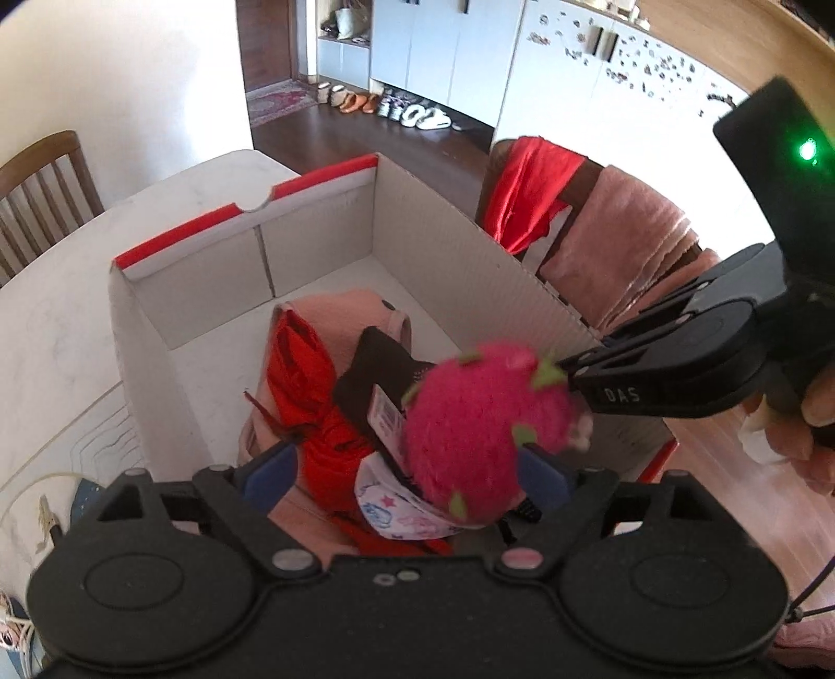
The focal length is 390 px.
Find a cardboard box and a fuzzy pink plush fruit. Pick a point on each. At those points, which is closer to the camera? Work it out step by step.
Cardboard box: pixel (195, 295), depth ≈ 24.4 cm
Fuzzy pink plush fruit: pixel (488, 401), depth ≈ 16.4 cm
Comparison: 16.4 < 24.4
Closer to the camera: fuzzy pink plush fruit
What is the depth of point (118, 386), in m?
0.250
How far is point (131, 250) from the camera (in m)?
0.185
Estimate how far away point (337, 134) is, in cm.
187.7
